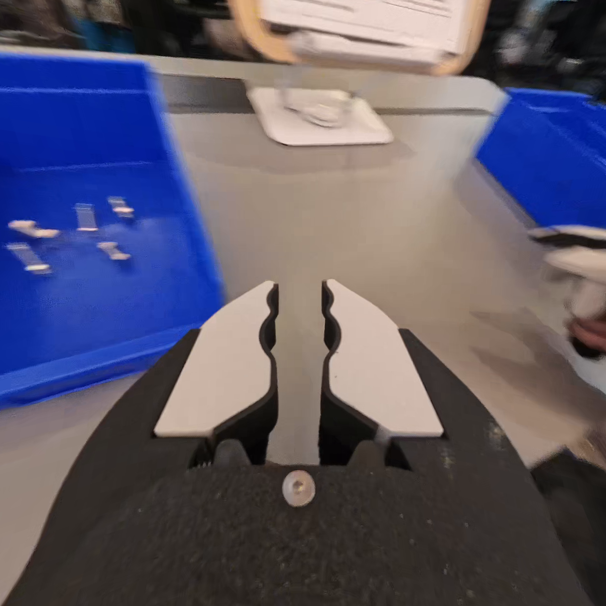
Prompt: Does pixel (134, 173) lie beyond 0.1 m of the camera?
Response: yep

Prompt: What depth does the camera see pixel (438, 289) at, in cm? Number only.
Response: 33.4

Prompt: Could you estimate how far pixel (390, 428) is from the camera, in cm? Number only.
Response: 6.3

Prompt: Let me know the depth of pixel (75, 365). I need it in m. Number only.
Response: 0.174

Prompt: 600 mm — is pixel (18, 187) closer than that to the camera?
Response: yep

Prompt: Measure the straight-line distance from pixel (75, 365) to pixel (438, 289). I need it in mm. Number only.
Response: 362

